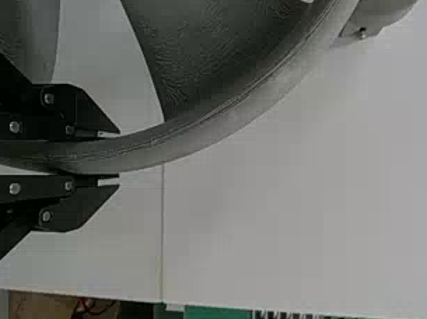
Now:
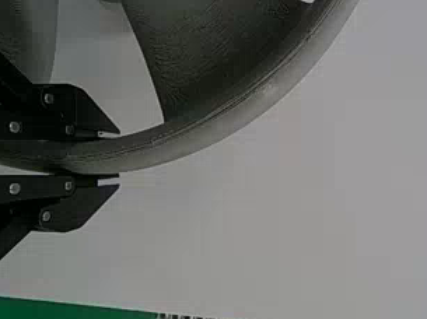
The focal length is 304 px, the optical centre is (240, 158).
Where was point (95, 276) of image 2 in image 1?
[324, 283]
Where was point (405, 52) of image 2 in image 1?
out of view
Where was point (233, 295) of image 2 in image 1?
out of view
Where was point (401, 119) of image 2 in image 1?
out of view
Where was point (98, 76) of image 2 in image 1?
[314, 91]
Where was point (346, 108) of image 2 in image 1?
out of view
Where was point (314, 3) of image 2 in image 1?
on the gripper
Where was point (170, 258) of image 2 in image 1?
[399, 261]
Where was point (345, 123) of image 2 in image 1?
out of view
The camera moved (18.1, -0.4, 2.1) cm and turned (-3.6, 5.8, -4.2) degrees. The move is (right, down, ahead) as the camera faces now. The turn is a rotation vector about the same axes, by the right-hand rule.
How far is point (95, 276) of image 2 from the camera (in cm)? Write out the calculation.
Same point in image 1: (324, 283)
Lens distortion: small
Without the rotation = (324, 283) rotated by (3.6, -5.8, 4.2) degrees = (282, 263)
Disparity in x = 282 − 95 = 187 px
Pixels from centre = 282 − 240 = 42 px
Depth = (focal length × move right − pixels from centre × move ahead) / disparity = (304 × 18.1 − 42 × 2.1) / 187 = (5502.4 − 88.2) / 187 = 5414.2 / 187 = 29.0 cm
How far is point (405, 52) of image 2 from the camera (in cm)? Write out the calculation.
Same point in image 1: out of view, so can't triangulate
Depth ≈ 27.4 cm
